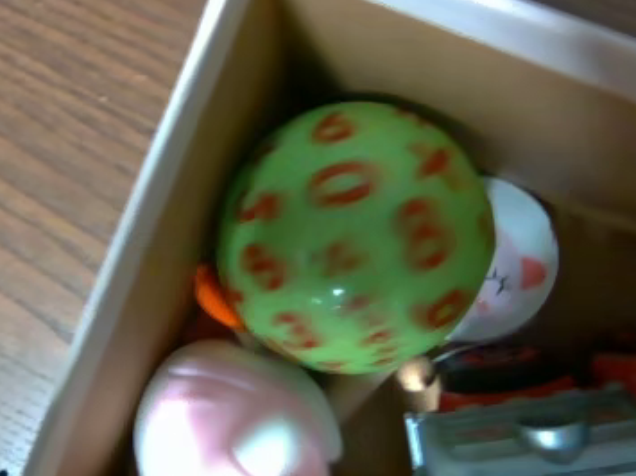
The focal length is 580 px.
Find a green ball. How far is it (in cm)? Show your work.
Position in the image: (355, 238)
Opposite edges: (294, 359), (417, 114)
Size in the image = sqrt((417 - 294)**2 + (359 - 114)**2) = 274 px
Real size ~ 6.4 cm
Distance = focal length * real size / size in the image = 580 * 6.4 / 274 = 13.5 cm
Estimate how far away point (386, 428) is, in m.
0.189
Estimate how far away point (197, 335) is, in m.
0.172
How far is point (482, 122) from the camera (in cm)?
13.5
